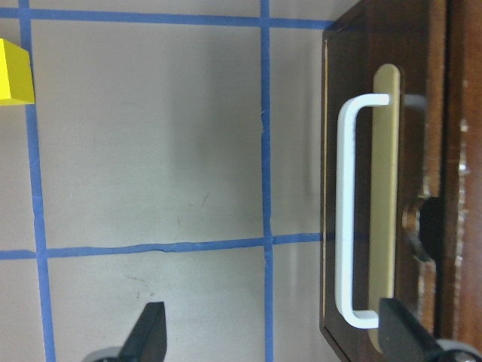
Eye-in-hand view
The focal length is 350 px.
quick check: the curved white handle left or right of the tool tip
right

What's the depth to the curved white handle? Measure in centimetres. No need to be exact.
approx. 25 cm

Please report the up or down distance, in the wrist camera image, between the gripper's pointing line and the curved white handle. Measure in centimetres. No need to be exact.
5 cm down

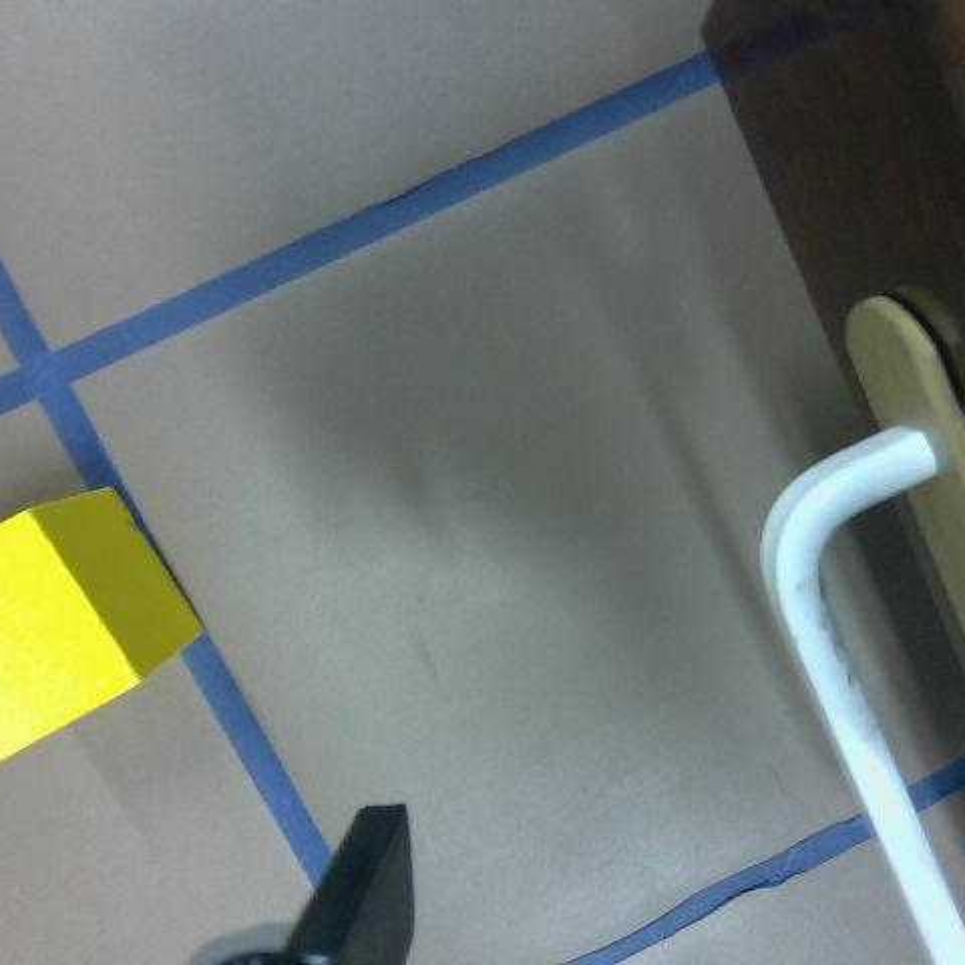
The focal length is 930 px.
quick check: the curved white handle left or right of the tool tip
right

What's the depth to the curved white handle? Measure in centimetres. No need to be exact.
approx. 15 cm

Please report the up or down distance, in the wrist camera image, between the gripper's pointing line and the curved white handle. Measure in centimetres. No need to be exact.
6 cm up

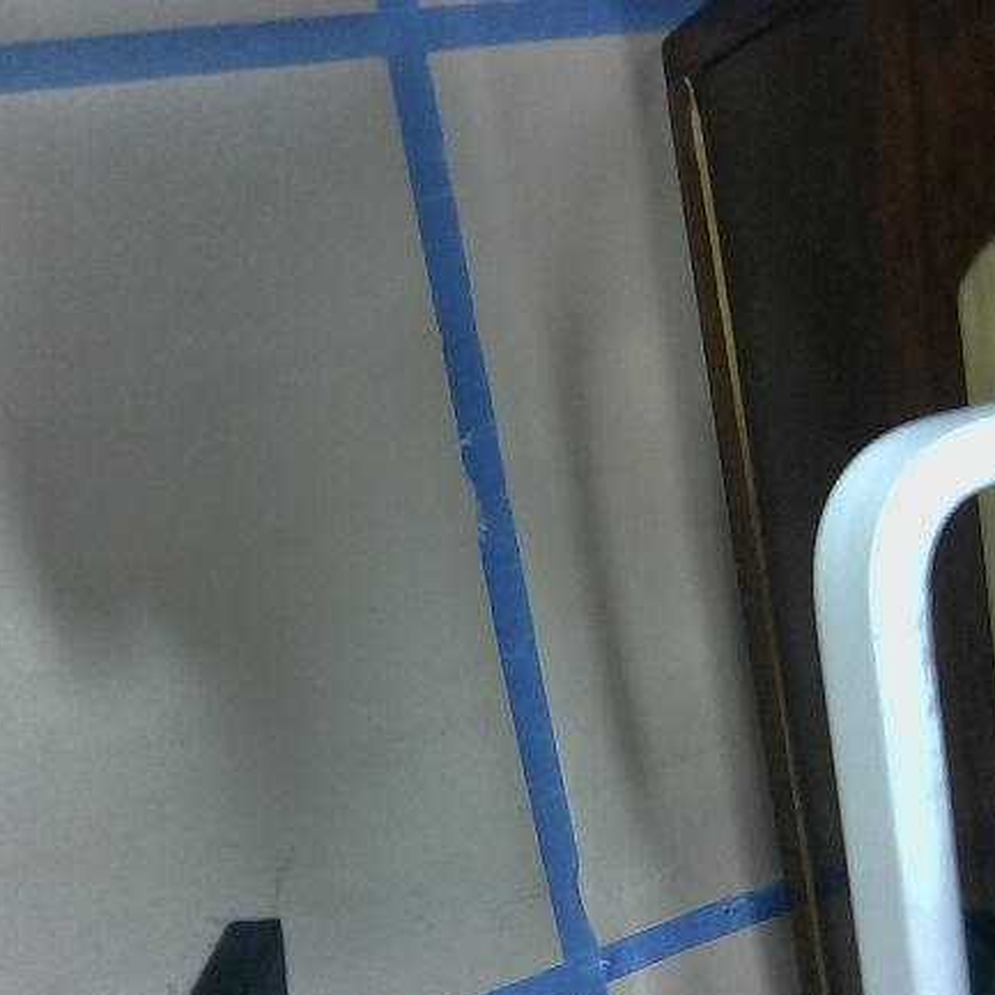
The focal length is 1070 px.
quick check: the curved white handle left or right of the tool tip
right

What's the depth to the curved white handle? Measure in centimetres. No need to be exact.
approx. 14 cm

Please report the up or down distance, in the wrist camera image, between the gripper's pointing line and the curved white handle. Measure in centimetres. No need to be exact.
7 cm up

